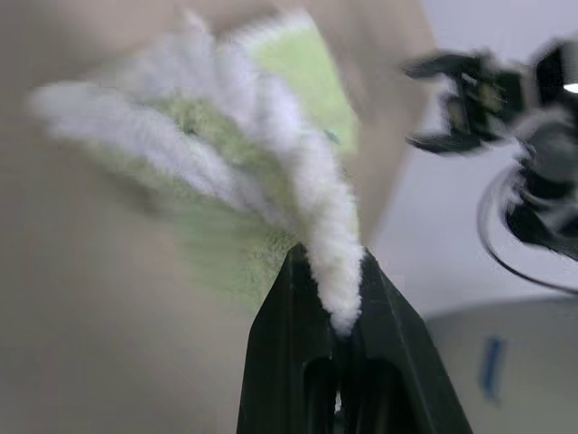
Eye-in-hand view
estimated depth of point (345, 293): 2.6 in.
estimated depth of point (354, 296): 2.6 in.
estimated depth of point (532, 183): 15.0 in.
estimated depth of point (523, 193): 16.0 in.
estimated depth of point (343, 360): 2.5 in.
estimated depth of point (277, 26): 10.0 in.
